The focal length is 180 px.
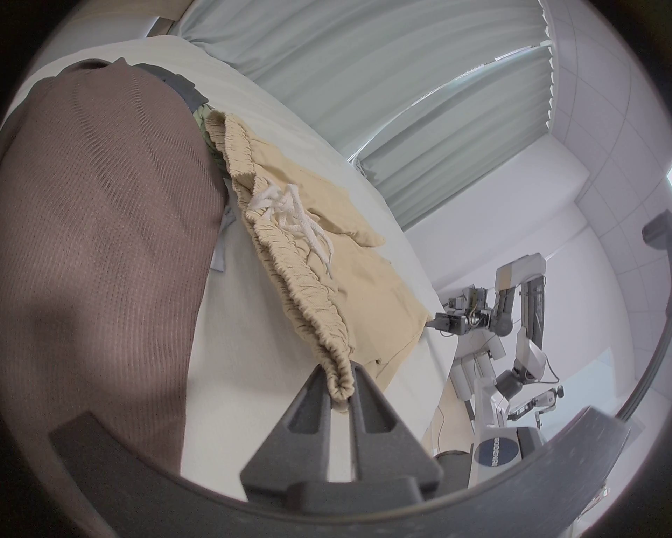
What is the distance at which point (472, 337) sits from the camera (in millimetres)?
2076

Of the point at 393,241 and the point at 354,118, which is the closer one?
the point at 393,241

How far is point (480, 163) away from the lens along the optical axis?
4.976ft

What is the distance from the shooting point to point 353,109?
94.9 cm

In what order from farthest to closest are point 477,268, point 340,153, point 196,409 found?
point 477,268 → point 340,153 → point 196,409

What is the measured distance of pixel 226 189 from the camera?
177 millimetres

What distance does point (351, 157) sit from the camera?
1290mm

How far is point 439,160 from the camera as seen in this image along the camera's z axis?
1.445 m

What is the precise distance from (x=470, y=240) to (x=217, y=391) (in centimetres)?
249.1

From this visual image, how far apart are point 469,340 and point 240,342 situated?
294.8 centimetres

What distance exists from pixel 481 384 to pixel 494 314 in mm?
219

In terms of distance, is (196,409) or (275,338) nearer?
(196,409)

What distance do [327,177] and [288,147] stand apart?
0.155m

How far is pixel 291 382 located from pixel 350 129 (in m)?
1.441

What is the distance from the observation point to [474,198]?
180.9 cm

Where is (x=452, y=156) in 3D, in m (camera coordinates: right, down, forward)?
(1.140, -1.103, 1.411)

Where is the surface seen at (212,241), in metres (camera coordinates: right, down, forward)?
(-0.099, -0.022, 0.128)

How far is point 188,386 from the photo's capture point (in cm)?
8.1

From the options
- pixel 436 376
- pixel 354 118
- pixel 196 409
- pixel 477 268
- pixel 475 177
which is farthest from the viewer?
pixel 477 268

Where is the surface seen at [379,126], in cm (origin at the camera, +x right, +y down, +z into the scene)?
(31.9, -103.6, 109.3)

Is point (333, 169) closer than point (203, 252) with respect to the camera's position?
No

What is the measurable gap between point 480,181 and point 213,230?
271.6 centimetres

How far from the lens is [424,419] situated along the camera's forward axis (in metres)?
0.255
